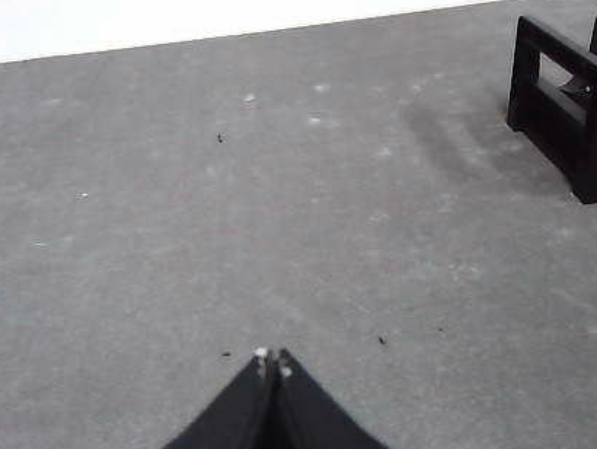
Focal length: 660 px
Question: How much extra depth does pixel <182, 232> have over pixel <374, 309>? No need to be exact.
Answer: About 7 centimetres.

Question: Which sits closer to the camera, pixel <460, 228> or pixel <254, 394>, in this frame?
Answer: Looks like pixel <254, 394>.

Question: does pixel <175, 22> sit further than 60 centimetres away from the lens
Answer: yes

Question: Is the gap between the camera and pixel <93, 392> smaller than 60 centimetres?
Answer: yes

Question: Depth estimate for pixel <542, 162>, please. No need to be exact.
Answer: I'd say 44 centimetres.

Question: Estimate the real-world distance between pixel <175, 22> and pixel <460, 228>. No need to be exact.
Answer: ~49 centimetres

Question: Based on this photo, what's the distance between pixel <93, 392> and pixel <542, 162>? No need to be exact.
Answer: About 31 centimetres.

